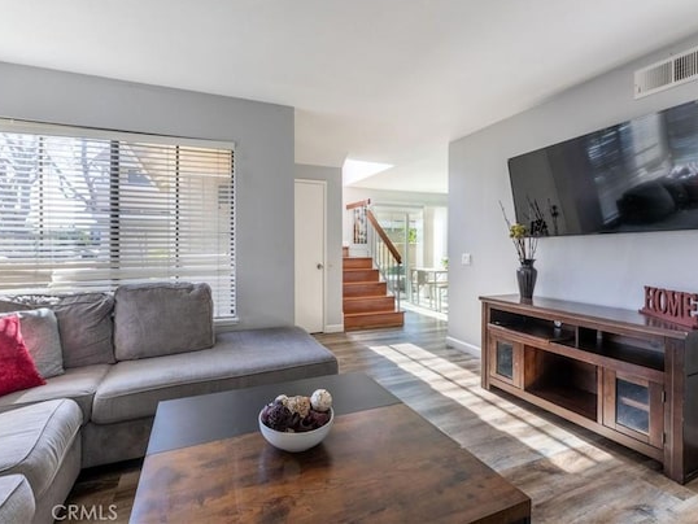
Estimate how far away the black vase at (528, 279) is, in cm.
282.6
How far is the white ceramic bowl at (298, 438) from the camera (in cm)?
113.0
